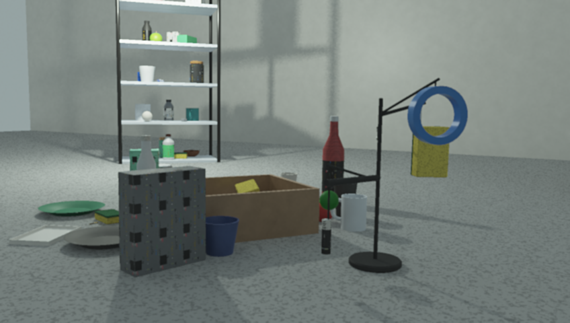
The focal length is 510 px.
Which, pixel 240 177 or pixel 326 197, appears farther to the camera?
pixel 240 177

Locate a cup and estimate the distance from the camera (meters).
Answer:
(220, 235), 1.107 meters

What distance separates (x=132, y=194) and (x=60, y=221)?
0.59m

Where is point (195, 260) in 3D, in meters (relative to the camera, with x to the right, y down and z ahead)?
(-0.189, 0.211, 1.078)

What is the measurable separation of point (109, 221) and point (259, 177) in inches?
17.75

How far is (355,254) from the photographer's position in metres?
1.11

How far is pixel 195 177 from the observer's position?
1.06 metres

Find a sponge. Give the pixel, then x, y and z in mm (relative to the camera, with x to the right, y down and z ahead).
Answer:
[429, 155], at (306, -12, 1071)

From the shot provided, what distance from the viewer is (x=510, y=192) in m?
2.05

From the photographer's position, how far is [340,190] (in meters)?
1.52

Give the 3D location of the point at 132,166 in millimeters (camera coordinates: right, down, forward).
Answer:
(-523, 17, 1741)

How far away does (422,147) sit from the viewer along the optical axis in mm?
1067

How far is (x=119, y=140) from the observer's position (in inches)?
109.15

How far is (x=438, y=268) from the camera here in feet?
3.49

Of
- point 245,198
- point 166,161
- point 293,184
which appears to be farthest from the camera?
point 166,161

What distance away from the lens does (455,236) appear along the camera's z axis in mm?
1333

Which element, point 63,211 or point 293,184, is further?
point 63,211

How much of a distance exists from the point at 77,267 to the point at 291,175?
0.97m

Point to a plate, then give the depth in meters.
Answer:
(95,237), 1.246 meters

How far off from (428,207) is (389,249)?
0.57m
